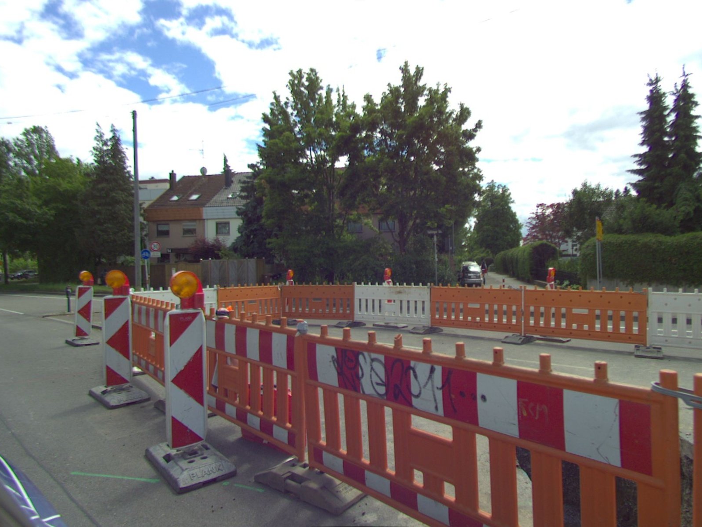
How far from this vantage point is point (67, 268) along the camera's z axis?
4454 centimetres

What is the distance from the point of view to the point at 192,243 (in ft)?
131

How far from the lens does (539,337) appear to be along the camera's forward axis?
871 cm

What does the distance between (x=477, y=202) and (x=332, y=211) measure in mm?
7697

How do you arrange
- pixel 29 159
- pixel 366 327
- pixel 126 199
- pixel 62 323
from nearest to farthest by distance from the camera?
pixel 366 327 < pixel 62 323 < pixel 126 199 < pixel 29 159

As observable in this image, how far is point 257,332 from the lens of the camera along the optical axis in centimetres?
1141

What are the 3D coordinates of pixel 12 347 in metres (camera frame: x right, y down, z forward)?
(-7.22, 1.74, 9.54)

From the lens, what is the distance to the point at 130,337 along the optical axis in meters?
10.2

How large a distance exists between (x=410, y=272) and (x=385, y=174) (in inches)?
174

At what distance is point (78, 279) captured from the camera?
42095 mm

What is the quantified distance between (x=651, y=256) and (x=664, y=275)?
71cm

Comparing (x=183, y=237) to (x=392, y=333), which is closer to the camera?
(x=392, y=333)

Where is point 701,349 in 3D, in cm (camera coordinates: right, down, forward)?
(576, 138, 704)

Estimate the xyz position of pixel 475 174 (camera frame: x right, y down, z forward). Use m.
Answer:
(5.79, -4.01, 20.21)

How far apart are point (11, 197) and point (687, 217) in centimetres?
4923

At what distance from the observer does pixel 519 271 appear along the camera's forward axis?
116 feet

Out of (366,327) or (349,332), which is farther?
(366,327)

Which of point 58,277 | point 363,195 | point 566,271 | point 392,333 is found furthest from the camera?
point 58,277

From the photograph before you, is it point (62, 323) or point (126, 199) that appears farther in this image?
point (126, 199)

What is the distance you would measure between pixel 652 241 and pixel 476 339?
9.09m

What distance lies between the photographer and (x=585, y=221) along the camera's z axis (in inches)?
860

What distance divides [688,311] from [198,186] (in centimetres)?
4415

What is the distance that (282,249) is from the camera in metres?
23.8
